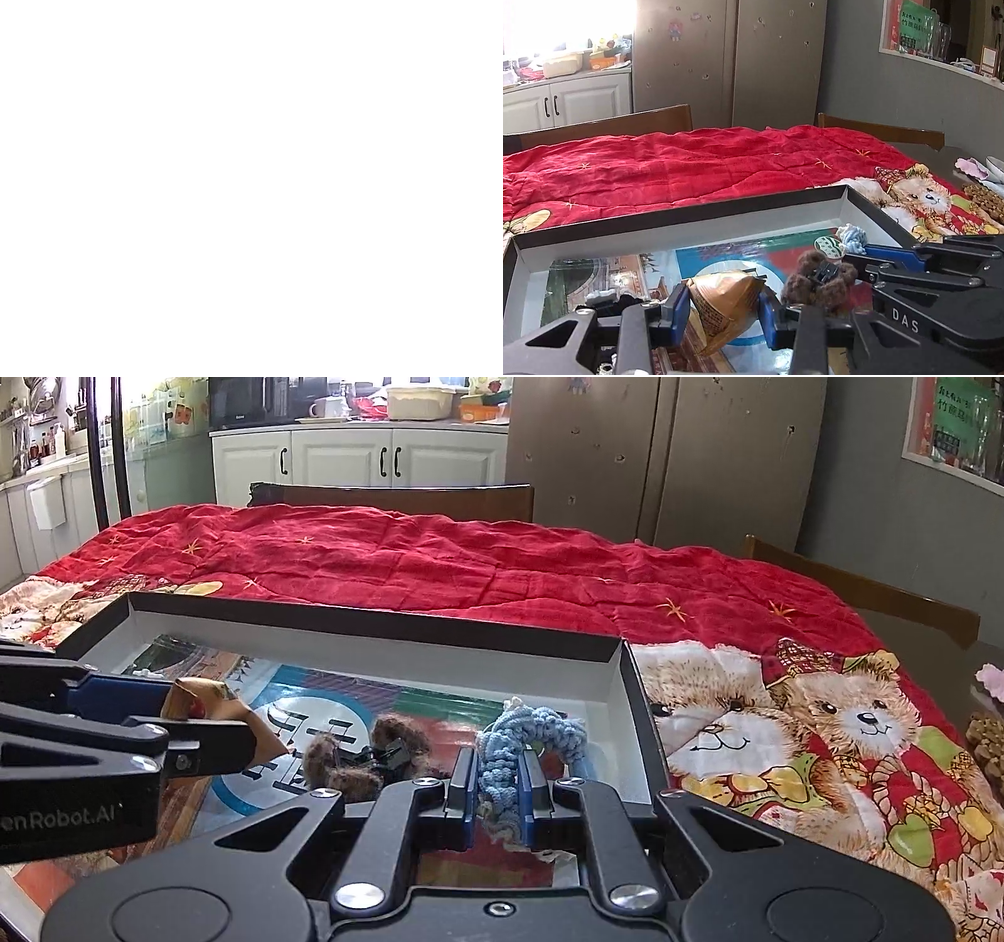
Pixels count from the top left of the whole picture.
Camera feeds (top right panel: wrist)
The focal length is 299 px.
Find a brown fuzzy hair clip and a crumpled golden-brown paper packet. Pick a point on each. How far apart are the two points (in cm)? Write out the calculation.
Brown fuzzy hair clip: pixel (817, 286), depth ≈ 17.8 cm
Crumpled golden-brown paper packet: pixel (722, 305), depth ≈ 13.3 cm
Gap across the image ≈ 6.0 cm
Depth gap = 17.8 - 13.3 = 4.5 cm
Total distance = √(gap across the image² + depth gap²) = √(6.0² + 4.5²) = 7.5 cm
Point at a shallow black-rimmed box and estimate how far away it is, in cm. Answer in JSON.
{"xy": [686, 212], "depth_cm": 24.1}
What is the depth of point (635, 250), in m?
0.233
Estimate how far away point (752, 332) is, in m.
0.181
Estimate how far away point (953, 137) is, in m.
0.769
